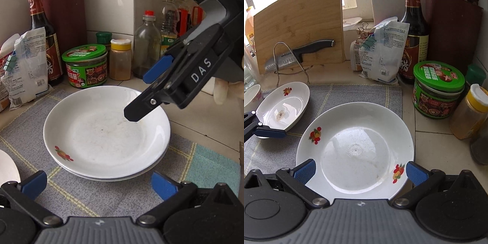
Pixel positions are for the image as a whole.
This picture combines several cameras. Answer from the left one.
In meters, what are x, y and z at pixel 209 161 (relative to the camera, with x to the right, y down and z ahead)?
(0.138, 0.058, 0.224)

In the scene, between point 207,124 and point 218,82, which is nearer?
point 218,82

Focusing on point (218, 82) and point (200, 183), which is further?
point (200, 183)

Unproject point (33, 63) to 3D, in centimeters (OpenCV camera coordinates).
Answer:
(-17.7, -12.4, 28.6)

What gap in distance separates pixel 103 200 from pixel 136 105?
0.387 ft

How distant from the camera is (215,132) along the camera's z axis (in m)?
0.276

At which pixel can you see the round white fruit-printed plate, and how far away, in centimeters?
(105,133), 25.5 centimeters

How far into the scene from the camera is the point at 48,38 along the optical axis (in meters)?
0.291

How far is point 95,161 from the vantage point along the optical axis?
0.212 meters

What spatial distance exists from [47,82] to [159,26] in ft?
1.062

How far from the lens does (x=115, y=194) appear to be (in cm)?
18.4

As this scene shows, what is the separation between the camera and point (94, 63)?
323 millimetres

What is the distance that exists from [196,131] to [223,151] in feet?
0.202

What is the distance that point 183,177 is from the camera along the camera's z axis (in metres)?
0.205

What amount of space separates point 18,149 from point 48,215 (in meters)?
0.218

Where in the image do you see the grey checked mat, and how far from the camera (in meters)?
(31, 126), 0.263 meters

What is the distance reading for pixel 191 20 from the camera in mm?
434

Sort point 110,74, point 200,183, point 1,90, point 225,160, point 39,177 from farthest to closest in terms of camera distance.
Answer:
point 110,74 > point 1,90 > point 225,160 > point 200,183 > point 39,177

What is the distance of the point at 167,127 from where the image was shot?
22.3 centimetres
